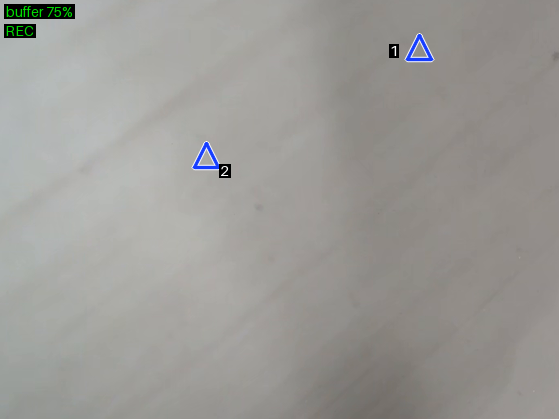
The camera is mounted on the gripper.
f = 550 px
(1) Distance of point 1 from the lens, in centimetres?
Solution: 6.9cm.
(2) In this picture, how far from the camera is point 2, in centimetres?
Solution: 6.3cm.
